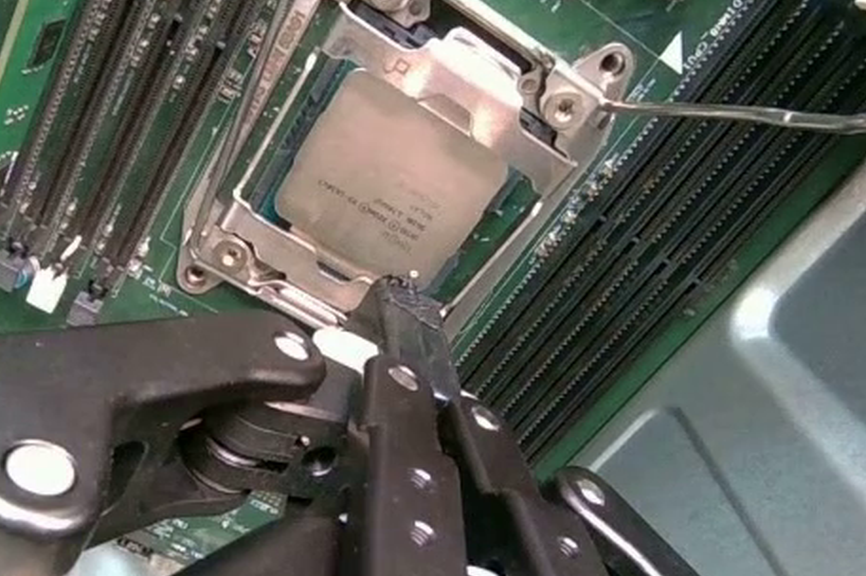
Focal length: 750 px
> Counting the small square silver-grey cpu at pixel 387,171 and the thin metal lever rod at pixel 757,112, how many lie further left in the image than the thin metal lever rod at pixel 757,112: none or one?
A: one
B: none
A
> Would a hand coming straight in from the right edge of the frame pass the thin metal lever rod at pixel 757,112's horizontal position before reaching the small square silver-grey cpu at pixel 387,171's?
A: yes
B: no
A
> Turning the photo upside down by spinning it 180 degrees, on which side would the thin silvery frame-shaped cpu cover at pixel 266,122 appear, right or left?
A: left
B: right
B
